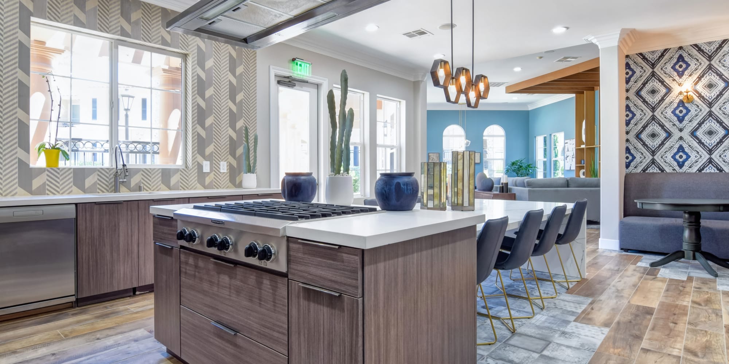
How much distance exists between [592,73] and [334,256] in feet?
26.0

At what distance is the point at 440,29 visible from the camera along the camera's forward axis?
192 inches

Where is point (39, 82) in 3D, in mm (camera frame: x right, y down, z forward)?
(-2586, -792, 3197)

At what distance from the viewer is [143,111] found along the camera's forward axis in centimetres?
382

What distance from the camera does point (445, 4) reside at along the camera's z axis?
4.10m

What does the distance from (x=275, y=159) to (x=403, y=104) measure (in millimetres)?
2859

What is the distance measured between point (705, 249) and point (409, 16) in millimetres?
4066

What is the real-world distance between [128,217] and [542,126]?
435 inches

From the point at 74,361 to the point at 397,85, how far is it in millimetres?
5634

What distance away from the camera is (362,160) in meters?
6.23

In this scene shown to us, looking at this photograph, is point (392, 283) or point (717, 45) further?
point (717, 45)

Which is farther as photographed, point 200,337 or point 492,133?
point 492,133

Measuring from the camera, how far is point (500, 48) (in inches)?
223

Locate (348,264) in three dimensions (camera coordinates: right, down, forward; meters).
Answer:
(-0.04, 0.23, 1.14)

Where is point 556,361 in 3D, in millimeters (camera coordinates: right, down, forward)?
(988, 922, 2066)

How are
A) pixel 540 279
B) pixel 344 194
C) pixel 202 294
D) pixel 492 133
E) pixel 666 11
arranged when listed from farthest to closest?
1. pixel 492 133
2. pixel 666 11
3. pixel 540 279
4. pixel 344 194
5. pixel 202 294

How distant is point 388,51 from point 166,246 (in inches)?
180

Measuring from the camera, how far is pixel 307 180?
217cm

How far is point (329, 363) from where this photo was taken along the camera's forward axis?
3.98 ft

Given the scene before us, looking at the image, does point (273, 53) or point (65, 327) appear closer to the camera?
point (65, 327)

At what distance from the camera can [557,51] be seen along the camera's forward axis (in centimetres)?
647

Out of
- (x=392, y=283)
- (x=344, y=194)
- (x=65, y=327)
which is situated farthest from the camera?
(x=65, y=327)

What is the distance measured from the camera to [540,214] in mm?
2436
